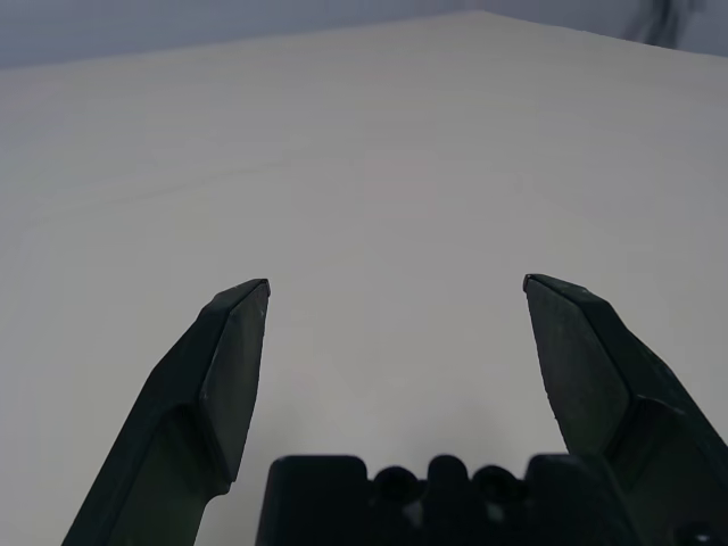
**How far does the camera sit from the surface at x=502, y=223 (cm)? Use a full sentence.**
The surface at x=502, y=223 is at a depth of 33.3 centimeters.

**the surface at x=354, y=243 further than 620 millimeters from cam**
No

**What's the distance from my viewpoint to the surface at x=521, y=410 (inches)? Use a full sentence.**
The camera is separated from the surface at x=521, y=410 by 8.1 inches.

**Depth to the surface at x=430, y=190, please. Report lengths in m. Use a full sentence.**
From the viewpoint of this photo, the surface at x=430, y=190 is 0.370 meters away.

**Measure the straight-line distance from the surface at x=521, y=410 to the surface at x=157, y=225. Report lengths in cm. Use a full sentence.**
In the real scene, the surface at x=521, y=410 and the surface at x=157, y=225 are separated by 27.5 centimeters, point to point.

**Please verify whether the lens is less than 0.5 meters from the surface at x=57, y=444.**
Yes

